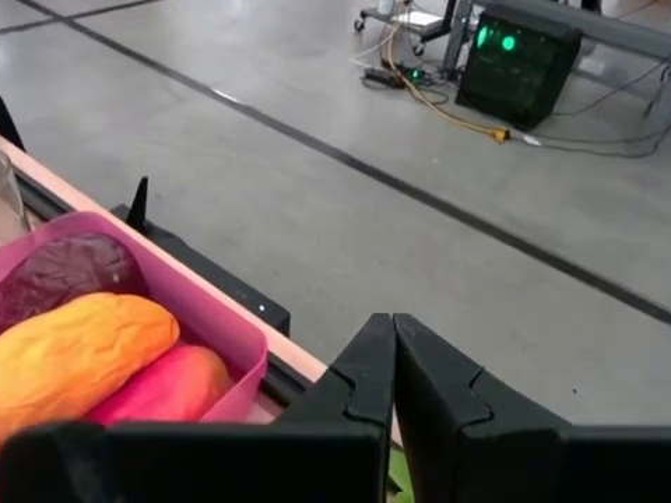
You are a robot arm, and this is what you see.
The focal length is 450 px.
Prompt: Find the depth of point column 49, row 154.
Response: 6.3ft

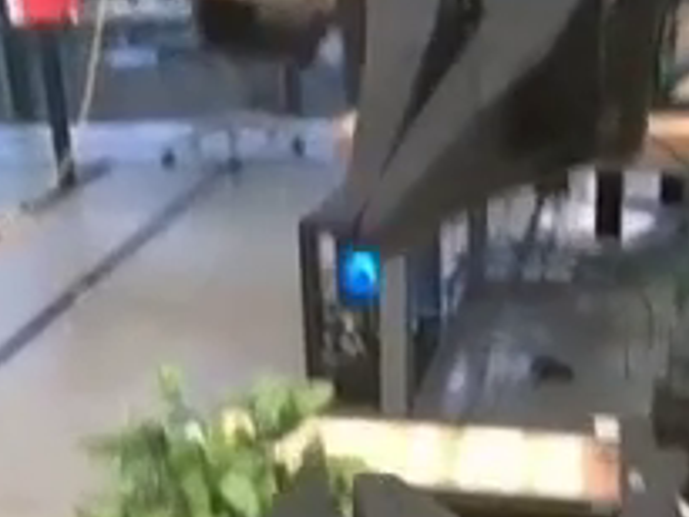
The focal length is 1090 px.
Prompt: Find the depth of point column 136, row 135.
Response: 16.0ft

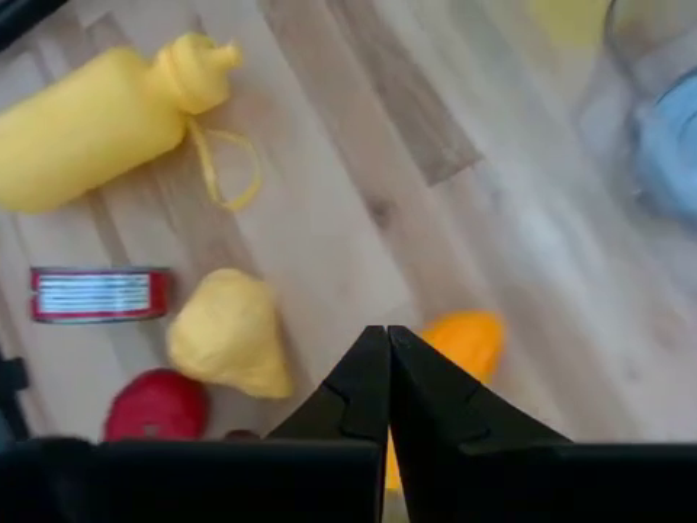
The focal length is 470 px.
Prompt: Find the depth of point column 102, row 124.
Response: 1.0ft

